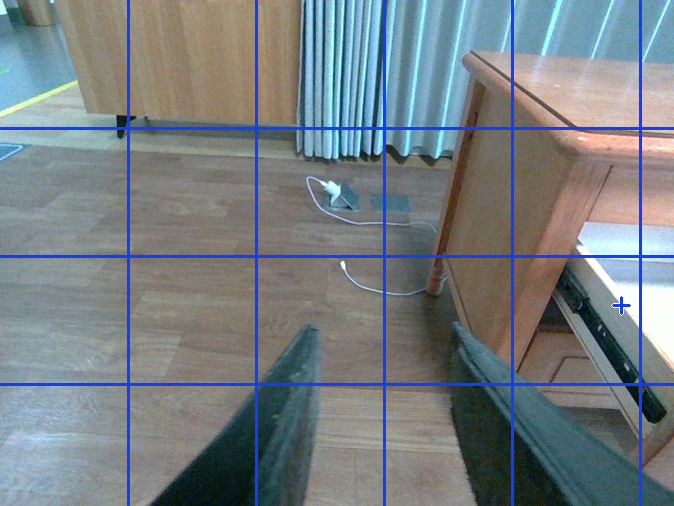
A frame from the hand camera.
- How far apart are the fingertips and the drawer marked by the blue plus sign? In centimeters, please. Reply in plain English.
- That's about 36.7 cm.
